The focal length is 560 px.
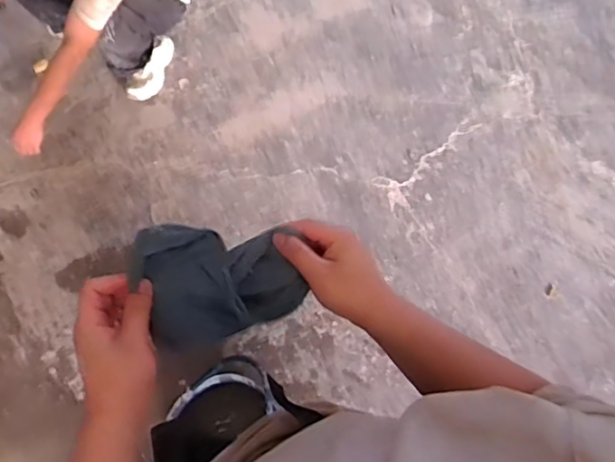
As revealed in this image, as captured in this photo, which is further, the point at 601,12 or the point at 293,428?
the point at 601,12

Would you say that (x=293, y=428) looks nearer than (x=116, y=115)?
Yes

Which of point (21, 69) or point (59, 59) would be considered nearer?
point (59, 59)

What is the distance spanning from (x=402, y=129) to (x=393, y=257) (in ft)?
1.65

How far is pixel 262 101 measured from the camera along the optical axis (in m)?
2.06

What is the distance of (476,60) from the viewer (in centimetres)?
223.0

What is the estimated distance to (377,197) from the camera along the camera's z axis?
1.93 m

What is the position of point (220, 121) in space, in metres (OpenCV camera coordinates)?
(-0.315, -0.393, 2.033)

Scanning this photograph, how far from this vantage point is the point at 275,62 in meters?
2.13

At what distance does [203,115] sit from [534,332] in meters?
1.34

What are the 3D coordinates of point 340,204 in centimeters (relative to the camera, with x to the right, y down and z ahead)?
(11.3, -9.1, 192.6)

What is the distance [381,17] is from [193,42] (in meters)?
0.76

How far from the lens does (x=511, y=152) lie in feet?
6.80

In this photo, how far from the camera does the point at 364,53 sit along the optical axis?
7.215 ft

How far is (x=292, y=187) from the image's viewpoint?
1.95 meters

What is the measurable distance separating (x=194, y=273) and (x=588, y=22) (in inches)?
94.57

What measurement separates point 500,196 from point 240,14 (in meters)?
1.22

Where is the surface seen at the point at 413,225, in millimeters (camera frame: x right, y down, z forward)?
(360, -20, 1911)

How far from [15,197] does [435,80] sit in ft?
5.19

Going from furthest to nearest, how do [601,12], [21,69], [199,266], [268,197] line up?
[601,12]
[21,69]
[268,197]
[199,266]

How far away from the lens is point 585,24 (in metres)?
2.35

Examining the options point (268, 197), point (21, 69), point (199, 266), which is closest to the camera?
point (199, 266)

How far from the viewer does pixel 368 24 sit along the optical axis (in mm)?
2280
